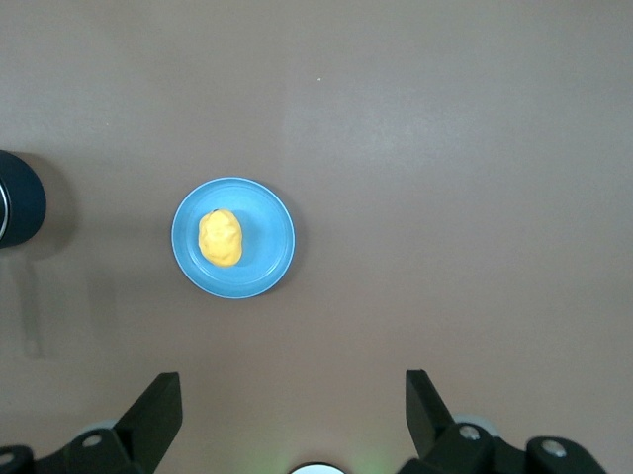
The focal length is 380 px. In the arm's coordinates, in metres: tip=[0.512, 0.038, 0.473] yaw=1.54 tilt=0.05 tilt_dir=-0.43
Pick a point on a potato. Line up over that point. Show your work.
Potato: at (220, 238)
Going straight down, the gripper lands at: (315, 228)
Gap right in the image ≈ -0.143 m
Gap up in the image ≈ -0.006 m
Image right, in the arm's axes = (cos(yaw), sin(yaw)) = (cos(1.54), sin(1.54)) = (0.031, 1.000)
Image up, in the arm's axes = (-sin(yaw), cos(yaw)) = (-1.000, 0.031)
Move = gap right · image right + gap up · image up = -0.143 · (0.031, 1.000) + (-0.006) · (-1.000, 0.031) = (0.002, -0.143) m
Target = tip + move = (0.512, 0.038) + (0.002, -0.143) = (0.514, -0.105) m
Length of the move = √(0.002² + (-0.143)²) = 0.143 m
Lined up before the move (within 0.02 m)? 0.143 ≥ 0.02, so no
